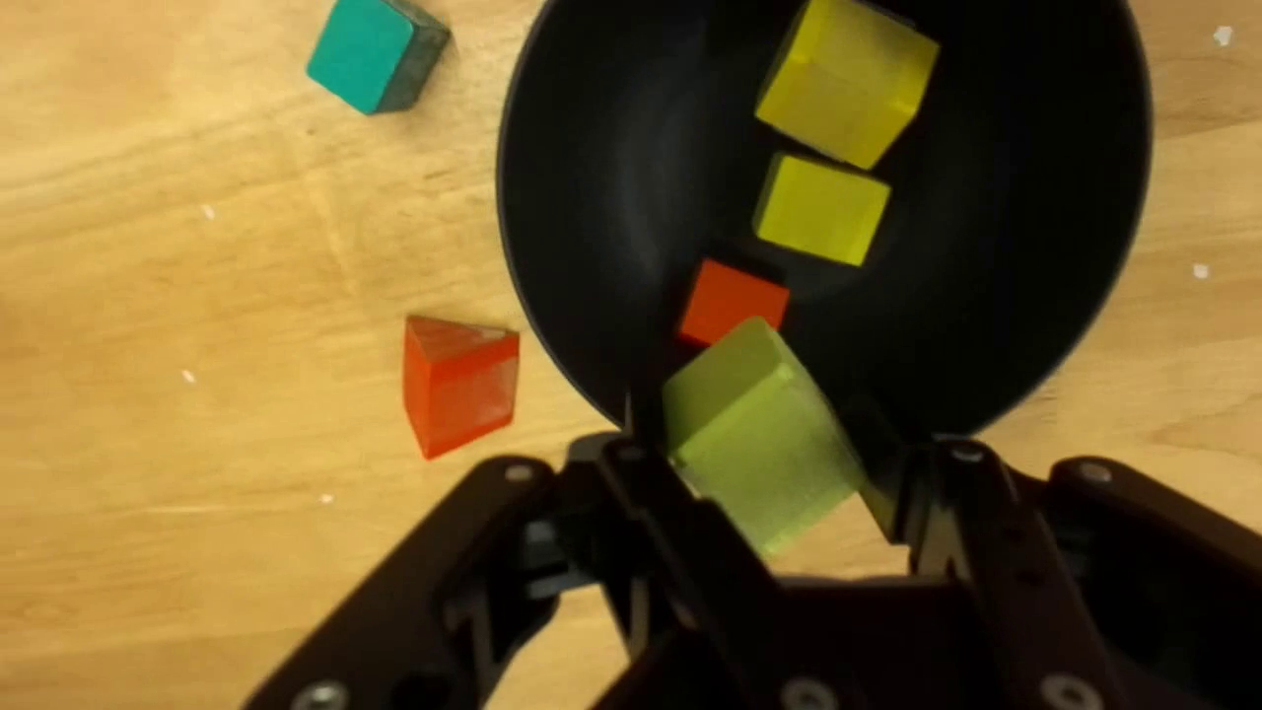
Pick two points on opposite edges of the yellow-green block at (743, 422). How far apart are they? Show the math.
True size ~ 4.5 cm
Edge pixels: (695, 360), (819, 519)
Size in pixels = sqrt((819 - 695)**2 + (519 - 360)**2) = 202 px
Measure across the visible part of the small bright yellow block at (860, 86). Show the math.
True size ~ 4.2 cm
Edge pixels: (782, 47), (914, 114)
Size in pixels = sqrt((914 - 782)**2 + (114 - 47)**2) = 148 px
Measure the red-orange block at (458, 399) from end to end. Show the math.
True size ~ 4.7 cm
Edge pixels: (457, 447), (462, 324)
Size in pixels = sqrt((462 - 457)**2 + (447 - 324)**2) = 123 px
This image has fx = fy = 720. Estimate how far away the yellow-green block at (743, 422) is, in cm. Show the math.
Distance from the camera = focal length * true size / size in pixels = 720 * 4.5 / 202 = 16.0 cm
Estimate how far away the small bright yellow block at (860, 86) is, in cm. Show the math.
Distance from the camera = focal length * true size / size in pixels = 720 * 4.2 / 148 = 20.4 cm
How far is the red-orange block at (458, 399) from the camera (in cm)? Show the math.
Distance from the camera = focal length * true size / size in pixels = 720 * 4.7 / 123 = 27.5 cm
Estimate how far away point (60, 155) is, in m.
0.274
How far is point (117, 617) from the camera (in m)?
0.360
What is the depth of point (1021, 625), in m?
0.077
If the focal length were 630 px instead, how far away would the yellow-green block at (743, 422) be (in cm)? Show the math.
Distance from the camera = focal length * true size / size in pixels = 630 * 4.5 / 202 = 14.0 cm
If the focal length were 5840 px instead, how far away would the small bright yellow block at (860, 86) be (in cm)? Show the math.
Distance from the camera = focal length * true size / size in pixels = 5840 * 4.2 / 148 = 165.7 cm
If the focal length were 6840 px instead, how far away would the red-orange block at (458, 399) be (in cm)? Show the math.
Distance from the camera = focal length * true size / size in pixels = 6840 * 4.7 / 123 = 261.4 cm
